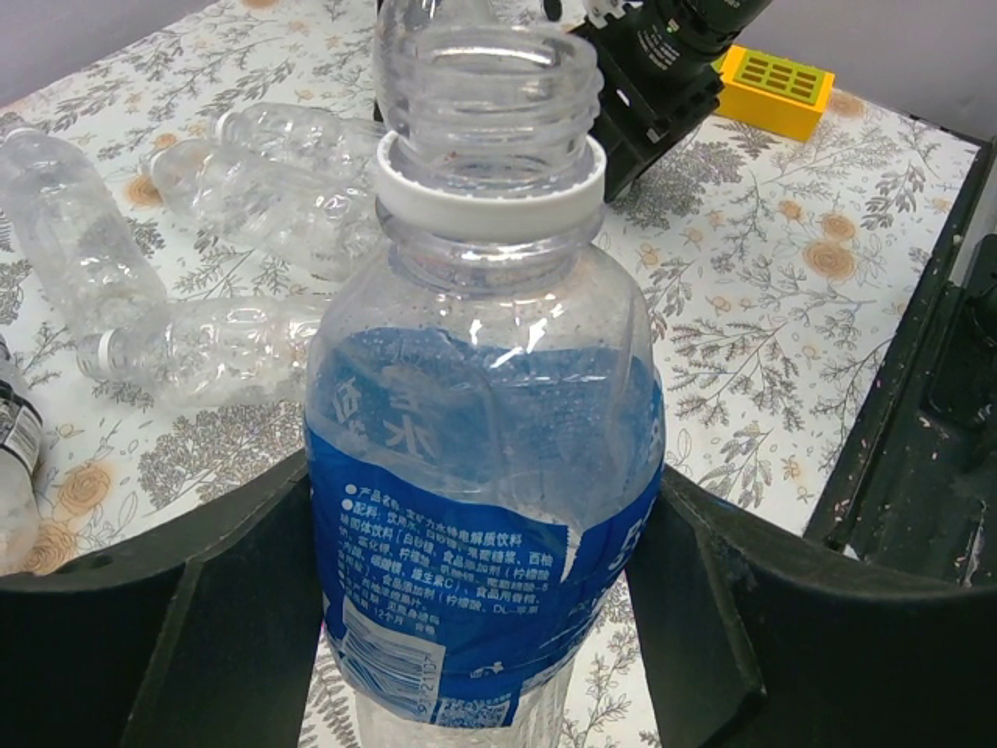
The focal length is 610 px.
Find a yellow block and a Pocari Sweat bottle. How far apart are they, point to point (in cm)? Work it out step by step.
Yellow block: at (776, 94), depth ≈ 53.0 cm
Pocari Sweat bottle: at (483, 396), depth ≈ 9.1 cm
Difference across the image ≈ 35.9 cm
Depth difference = 53.0 - 9.1 = 43.9 cm
Straight-line distance = sqrt(difference across the image^2 + depth difference^2) = sqrt(35.9^2 + 43.9^2) = 56.7 cm
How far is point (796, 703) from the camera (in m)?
0.063
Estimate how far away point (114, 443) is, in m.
0.362
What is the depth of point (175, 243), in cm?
44.8
